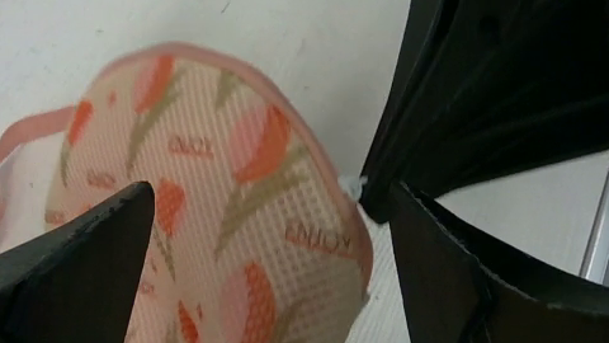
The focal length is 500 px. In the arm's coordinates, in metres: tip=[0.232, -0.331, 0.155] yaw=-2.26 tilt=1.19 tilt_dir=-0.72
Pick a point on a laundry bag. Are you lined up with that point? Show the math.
Laundry bag: pixel (221, 203)
Spot straight below the gripper: (276, 194)
Error right in the image ≈ -0.019 m
Error up in the image ≈ -0.001 m
Image right, in the arm's axes = (cos(yaw), sin(yaw)) = (cos(-2.26), sin(-2.26)) = (-0.636, -0.772)
Image up, in the arm's axes = (-sin(yaw), cos(yaw)) = (0.772, -0.636)
Move = error right * image right + error up * image up = -0.019 * (-0.636, -0.772) + (-0.001) * (0.772, -0.636) = (0.011, 0.015) m
New position = tip + move = (0.232, -0.331) + (0.011, 0.015) = (0.243, -0.316) m
Length of the move = sqrt(0.011^2 + 0.015^2) = 0.019 m
Lined up (within 0.02 m)? 0.019 < 0.02, so yes
